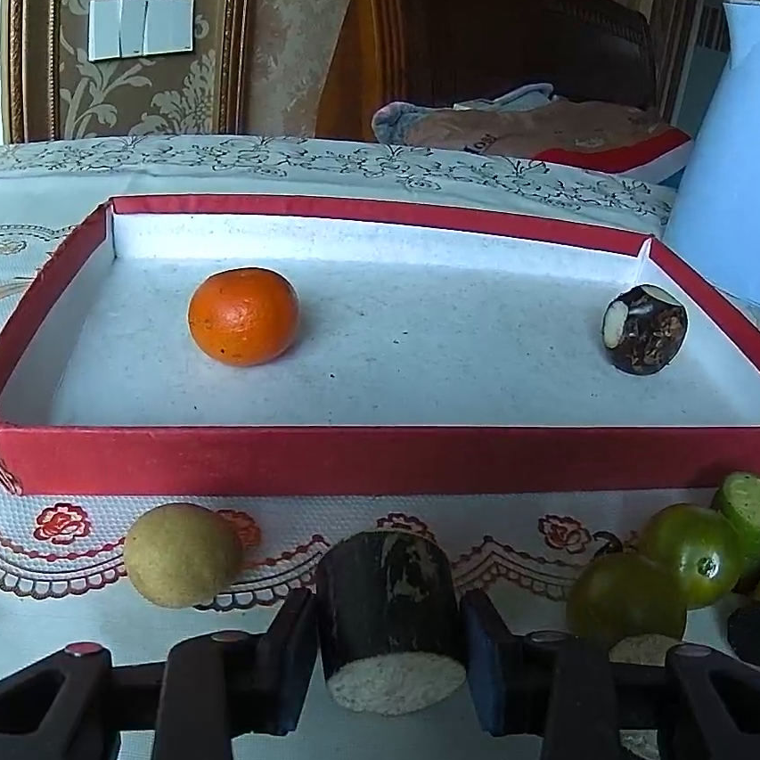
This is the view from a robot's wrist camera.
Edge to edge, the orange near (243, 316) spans 43 millimetres.
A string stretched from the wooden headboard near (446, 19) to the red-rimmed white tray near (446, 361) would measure 1242 millimetres.
